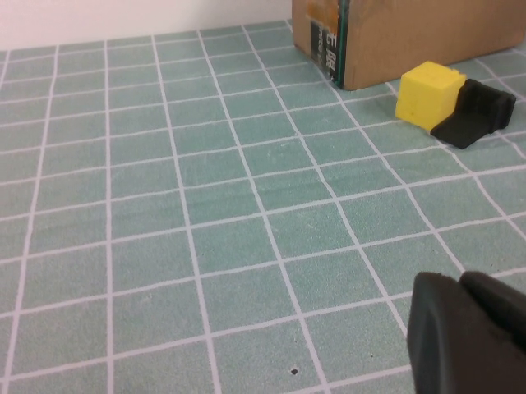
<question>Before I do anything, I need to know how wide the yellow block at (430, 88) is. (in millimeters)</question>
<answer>44 mm</answer>
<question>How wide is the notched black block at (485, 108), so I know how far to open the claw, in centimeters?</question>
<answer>4 cm</answer>
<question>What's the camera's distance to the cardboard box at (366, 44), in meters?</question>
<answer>0.43 m</answer>
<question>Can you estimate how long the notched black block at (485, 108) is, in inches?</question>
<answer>2 in</answer>
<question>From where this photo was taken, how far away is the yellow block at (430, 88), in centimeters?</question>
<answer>38 cm</answer>
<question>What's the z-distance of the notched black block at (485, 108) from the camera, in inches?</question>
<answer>15 in</answer>
